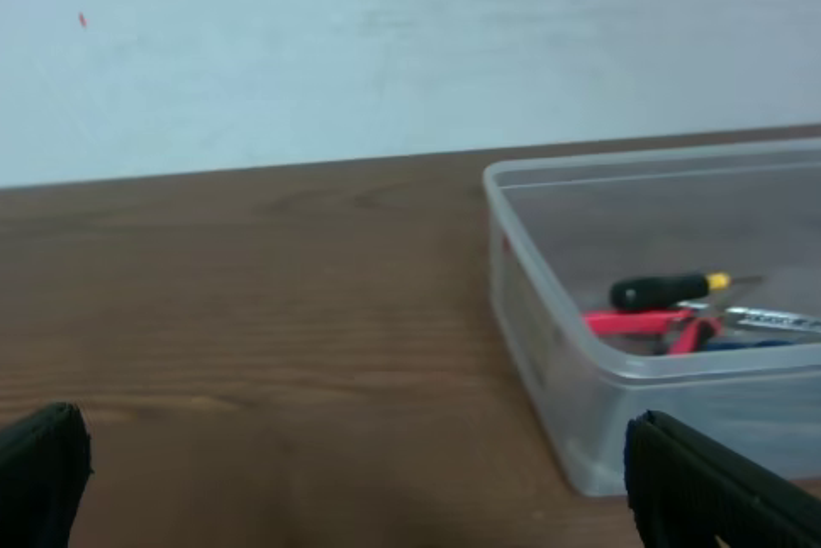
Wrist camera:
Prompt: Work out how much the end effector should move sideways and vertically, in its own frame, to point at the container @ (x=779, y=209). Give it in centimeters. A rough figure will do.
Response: 29 cm right, 7 cm down

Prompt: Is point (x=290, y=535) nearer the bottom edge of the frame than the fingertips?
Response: yes

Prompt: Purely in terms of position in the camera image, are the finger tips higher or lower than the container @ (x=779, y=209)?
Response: lower

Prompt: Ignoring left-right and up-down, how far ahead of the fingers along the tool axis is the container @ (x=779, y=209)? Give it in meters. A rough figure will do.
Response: 0.28 m

